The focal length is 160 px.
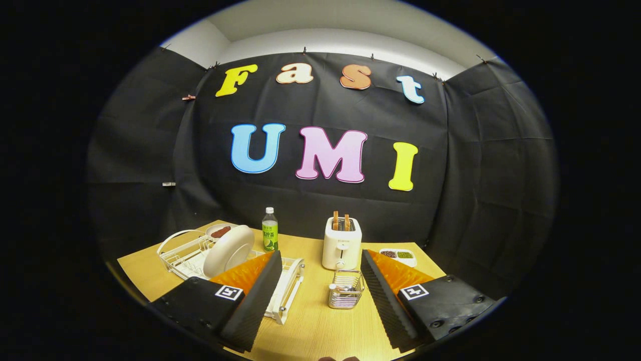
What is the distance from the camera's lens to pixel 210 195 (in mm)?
849

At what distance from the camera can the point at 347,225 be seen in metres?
0.546

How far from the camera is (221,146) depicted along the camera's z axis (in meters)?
0.803

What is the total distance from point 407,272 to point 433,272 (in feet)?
1.893

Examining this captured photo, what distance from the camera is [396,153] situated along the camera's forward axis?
0.823m

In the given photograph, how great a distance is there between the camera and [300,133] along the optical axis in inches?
31.48

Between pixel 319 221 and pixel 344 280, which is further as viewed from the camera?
pixel 319 221

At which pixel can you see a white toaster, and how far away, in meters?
(342, 242), 0.473 meters

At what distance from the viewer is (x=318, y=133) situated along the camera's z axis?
79.8cm

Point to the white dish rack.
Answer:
[187,256]

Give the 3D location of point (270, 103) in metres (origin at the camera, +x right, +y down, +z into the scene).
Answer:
(-0.312, -0.554, 0.789)

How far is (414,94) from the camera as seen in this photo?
802 millimetres

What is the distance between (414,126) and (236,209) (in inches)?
46.81

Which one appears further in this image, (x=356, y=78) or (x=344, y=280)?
(x=356, y=78)

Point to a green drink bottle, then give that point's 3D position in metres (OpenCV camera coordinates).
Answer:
[270, 230], at (-0.199, 0.181, 0.560)

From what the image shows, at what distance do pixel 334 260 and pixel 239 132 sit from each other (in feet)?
2.860

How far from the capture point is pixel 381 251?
62.7 centimetres

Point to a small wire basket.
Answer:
[346,290]

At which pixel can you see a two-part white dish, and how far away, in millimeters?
(398,256), 577 millimeters

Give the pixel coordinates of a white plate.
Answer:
(230,250)

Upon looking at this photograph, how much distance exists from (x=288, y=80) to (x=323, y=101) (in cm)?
29.5

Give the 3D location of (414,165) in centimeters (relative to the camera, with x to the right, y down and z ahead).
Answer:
(51.2, -14.1, 83.0)
